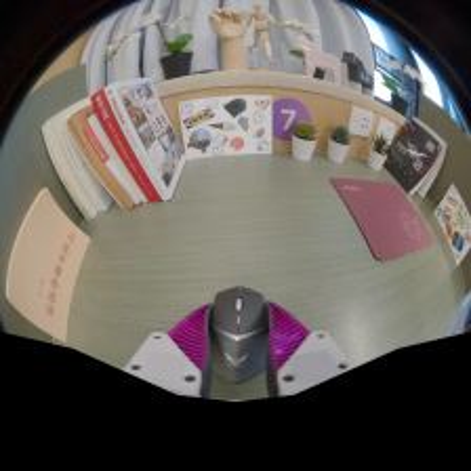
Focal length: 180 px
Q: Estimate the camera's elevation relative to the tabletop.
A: roughly 21.1 cm
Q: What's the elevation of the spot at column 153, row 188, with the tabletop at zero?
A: roughly 3.5 cm
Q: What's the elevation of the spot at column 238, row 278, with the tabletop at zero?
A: roughly 0.0 cm
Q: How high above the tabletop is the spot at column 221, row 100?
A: roughly 14.1 cm
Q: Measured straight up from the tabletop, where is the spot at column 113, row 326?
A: roughly 0.0 cm
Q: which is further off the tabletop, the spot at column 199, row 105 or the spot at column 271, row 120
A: the spot at column 199, row 105
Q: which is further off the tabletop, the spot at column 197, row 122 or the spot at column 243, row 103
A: the spot at column 243, row 103
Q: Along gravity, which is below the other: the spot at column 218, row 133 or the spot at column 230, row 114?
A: the spot at column 218, row 133
